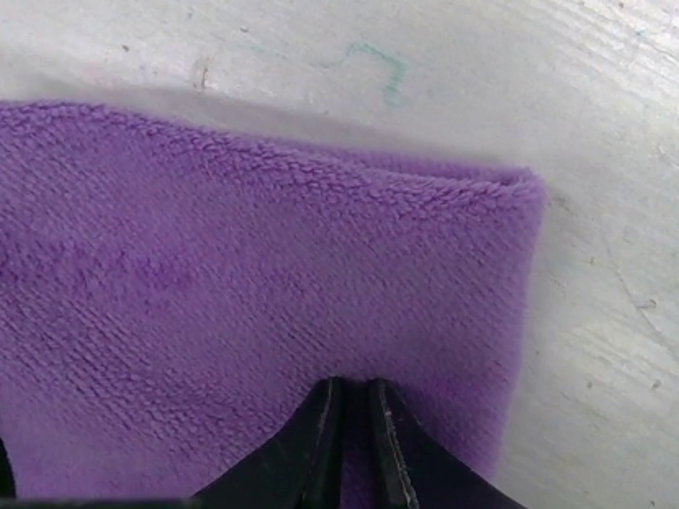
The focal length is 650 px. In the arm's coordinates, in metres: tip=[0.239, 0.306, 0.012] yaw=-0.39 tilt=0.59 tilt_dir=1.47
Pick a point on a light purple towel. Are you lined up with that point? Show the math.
Light purple towel: pixel (152, 282)
Going straight down, the gripper lands at: (354, 395)
Offset right in the picture ≈ -0.046 m
Offset up in the picture ≈ 0.027 m
Picture right, in the arm's axes = (cos(yaw), sin(yaw)) = (cos(-0.39), sin(-0.39)) = (0.925, -0.380)
Picture up, in the arm's axes = (-sin(yaw), cos(yaw)) = (0.380, 0.925)
Move = offset right · picture right + offset up · picture up = -0.046 · (0.925, -0.380) + 0.027 · (0.380, 0.925) = (-0.032, 0.042) m
New position = tip + move = (0.239, 0.306) + (-0.032, 0.042) = (0.207, 0.348) m
Length of the move = √((-0.032)² + 0.042²) = 0.053 m
Lined up (within 0.02 m)? 0.053 ≥ 0.02, so no
